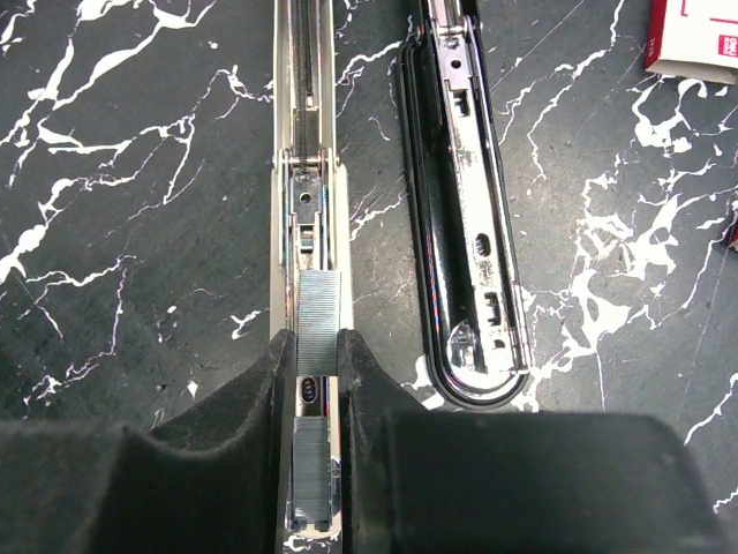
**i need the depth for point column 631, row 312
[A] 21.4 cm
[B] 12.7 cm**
A

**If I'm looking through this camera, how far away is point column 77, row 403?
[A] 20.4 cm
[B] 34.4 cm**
A

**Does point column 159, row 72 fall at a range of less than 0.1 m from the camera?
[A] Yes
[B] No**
B

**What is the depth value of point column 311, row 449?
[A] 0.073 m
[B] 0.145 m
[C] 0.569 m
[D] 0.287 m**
B

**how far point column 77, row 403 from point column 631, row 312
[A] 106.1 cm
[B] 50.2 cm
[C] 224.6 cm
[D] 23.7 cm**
D

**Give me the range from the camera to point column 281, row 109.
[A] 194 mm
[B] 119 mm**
A

